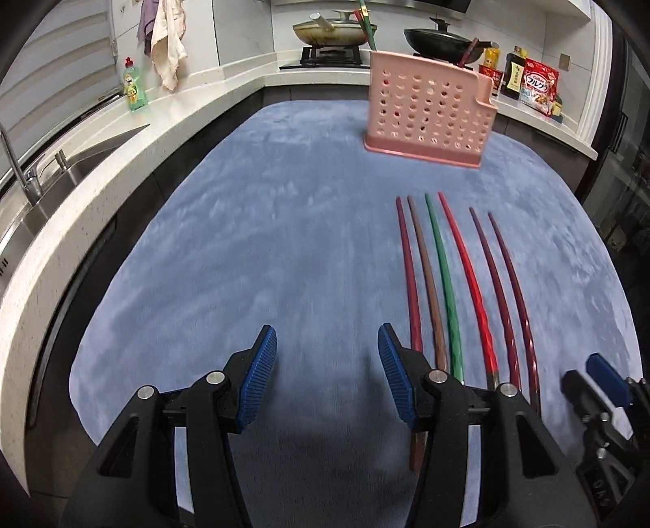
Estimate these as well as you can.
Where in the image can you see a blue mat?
252,252
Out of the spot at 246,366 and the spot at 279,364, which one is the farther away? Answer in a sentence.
The spot at 279,364 lies farther out.
